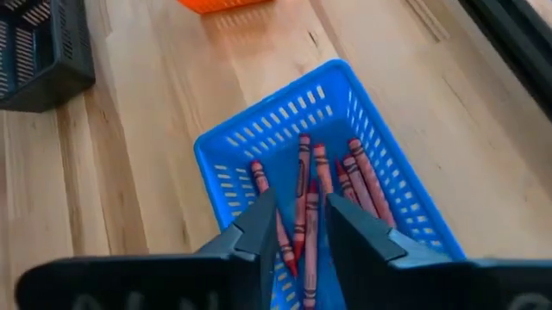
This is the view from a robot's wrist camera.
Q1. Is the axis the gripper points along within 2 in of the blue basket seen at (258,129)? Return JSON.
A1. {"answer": true}

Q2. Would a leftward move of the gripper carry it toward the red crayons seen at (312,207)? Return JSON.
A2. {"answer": false}

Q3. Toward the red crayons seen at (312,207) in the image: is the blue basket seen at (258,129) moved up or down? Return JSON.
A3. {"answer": "down"}

